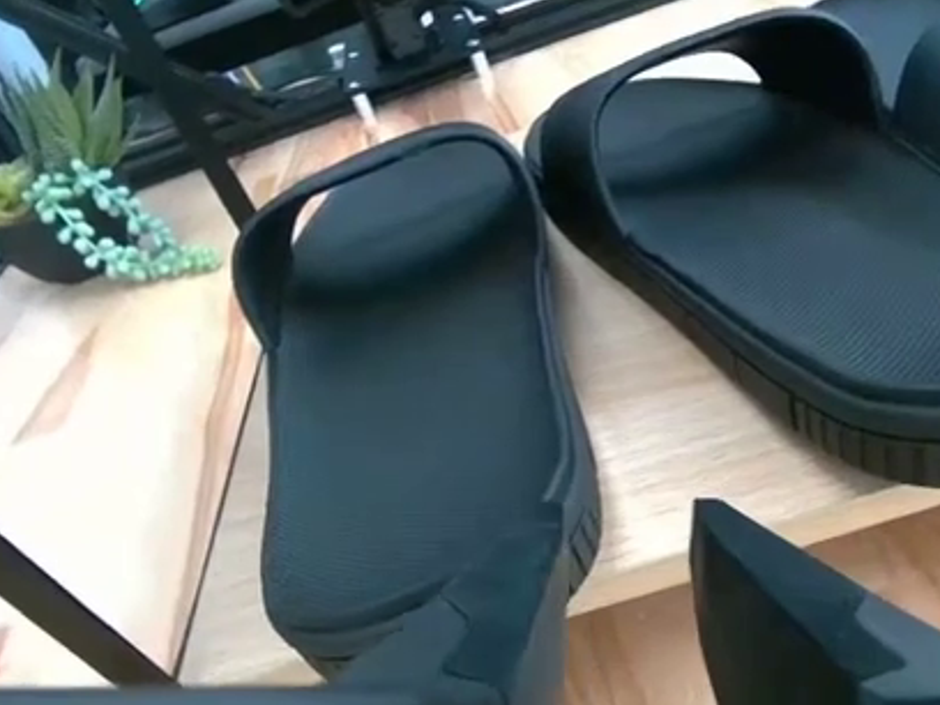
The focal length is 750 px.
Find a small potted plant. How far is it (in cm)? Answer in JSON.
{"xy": [72, 231], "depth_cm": 48.7}
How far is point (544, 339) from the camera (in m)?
0.20
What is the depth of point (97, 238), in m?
0.50
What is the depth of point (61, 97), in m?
0.49
